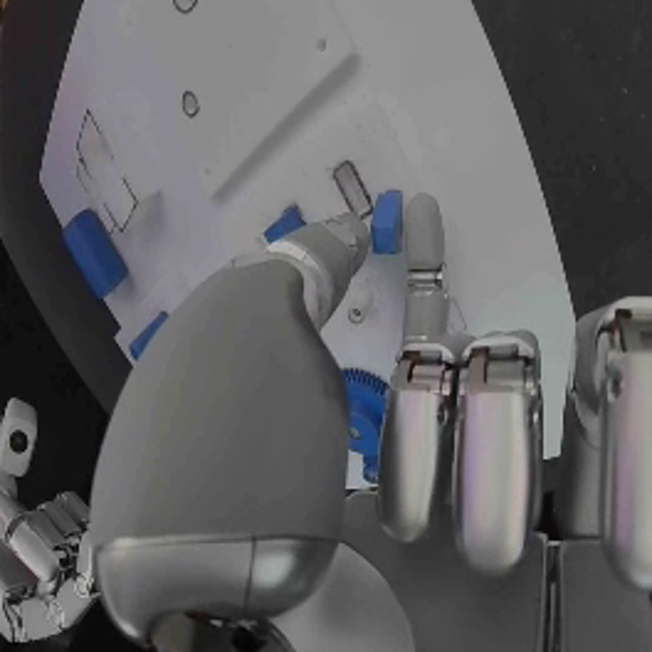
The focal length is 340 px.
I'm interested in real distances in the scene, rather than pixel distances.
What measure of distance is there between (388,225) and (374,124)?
0.125 feet

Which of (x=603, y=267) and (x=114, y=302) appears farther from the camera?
(x=114, y=302)

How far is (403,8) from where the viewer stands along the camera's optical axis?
0.355 ft

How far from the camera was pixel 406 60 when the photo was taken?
118 millimetres

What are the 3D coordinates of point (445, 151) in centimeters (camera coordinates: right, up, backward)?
(5.0, 6.0, -12.9)

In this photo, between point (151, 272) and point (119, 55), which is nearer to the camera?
point (119, 55)

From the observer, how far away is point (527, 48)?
99mm

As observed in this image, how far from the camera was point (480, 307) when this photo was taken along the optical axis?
0.513ft

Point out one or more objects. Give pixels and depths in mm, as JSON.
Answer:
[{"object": "board", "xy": [265, 6], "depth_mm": 121}]

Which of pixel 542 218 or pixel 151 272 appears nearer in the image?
pixel 542 218

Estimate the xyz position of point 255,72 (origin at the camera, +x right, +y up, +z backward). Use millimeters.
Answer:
(-35, 93, -138)

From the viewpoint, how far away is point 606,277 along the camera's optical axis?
12.4 cm

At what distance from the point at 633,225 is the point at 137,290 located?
1.151 ft

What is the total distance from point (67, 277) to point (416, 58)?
449 millimetres

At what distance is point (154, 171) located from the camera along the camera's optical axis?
7.99 inches

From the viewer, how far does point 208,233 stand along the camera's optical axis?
8.16 inches

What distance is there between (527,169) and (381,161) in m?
0.063

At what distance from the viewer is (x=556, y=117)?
0.348 feet
